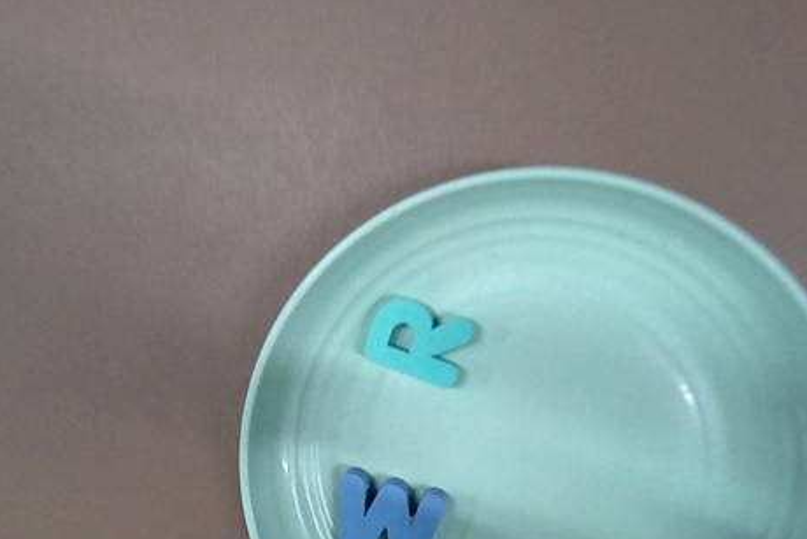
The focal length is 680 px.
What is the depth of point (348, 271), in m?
0.23
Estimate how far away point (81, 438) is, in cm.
27.2
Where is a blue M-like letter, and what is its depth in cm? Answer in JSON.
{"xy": [386, 515], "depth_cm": 24.5}
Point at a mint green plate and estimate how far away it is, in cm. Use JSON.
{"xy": [648, 424], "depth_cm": 23.4}
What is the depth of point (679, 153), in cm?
22.9
